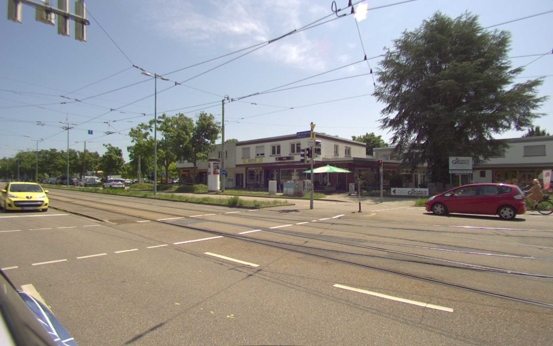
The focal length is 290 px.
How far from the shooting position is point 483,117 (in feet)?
83.8

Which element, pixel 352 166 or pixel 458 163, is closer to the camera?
pixel 458 163

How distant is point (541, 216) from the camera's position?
11134mm

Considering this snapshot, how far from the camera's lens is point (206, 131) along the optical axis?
39.1m

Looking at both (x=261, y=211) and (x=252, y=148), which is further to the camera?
(x=252, y=148)

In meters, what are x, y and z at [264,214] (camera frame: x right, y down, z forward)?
(-0.36, 1.93, 13.47)

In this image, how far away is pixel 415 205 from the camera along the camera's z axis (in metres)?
19.9

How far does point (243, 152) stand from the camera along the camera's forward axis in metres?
41.9

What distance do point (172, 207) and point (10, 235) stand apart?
920 cm

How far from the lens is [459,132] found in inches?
1187

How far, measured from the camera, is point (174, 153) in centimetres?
3870

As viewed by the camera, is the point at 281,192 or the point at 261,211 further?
the point at 281,192

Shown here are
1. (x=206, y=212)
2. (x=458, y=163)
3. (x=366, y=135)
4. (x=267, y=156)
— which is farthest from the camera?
(x=366, y=135)

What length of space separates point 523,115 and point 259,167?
98.2ft

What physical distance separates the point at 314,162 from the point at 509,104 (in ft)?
61.7

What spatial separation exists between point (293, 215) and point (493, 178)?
41.2 meters

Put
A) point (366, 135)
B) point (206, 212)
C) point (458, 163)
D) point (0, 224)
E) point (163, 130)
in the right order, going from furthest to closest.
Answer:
point (366, 135) → point (163, 130) → point (458, 163) → point (206, 212) → point (0, 224)

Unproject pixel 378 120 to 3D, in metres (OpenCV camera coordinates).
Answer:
(12.07, -5.68, 32.57)

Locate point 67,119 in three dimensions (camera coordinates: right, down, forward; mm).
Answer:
(-16497, -4100, 23148)

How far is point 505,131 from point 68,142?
57.6m

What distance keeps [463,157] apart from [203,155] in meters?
33.4

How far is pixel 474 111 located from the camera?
2506 cm

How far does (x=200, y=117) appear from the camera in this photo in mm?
38215
